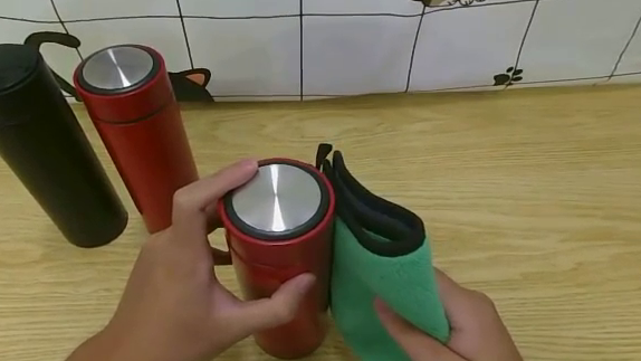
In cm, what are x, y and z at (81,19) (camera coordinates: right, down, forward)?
(-23.4, -17.6, 49.6)

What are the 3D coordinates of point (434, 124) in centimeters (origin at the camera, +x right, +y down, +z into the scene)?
(13.1, -7.2, 62.4)

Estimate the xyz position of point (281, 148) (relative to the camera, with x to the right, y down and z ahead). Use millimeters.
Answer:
(-44, -40, 587)

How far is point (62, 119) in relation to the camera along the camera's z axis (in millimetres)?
392

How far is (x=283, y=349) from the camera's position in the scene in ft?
1.452

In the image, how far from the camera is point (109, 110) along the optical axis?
14.08 inches

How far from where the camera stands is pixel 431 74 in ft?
1.942

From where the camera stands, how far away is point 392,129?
61.8 centimetres

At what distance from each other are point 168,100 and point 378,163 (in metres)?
0.273

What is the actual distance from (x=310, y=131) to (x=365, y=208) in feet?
1.041

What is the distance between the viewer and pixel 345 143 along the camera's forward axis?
0.604 meters

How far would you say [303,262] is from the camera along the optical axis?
1.034ft

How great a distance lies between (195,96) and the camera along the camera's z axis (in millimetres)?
601

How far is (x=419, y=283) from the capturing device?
0.277 metres
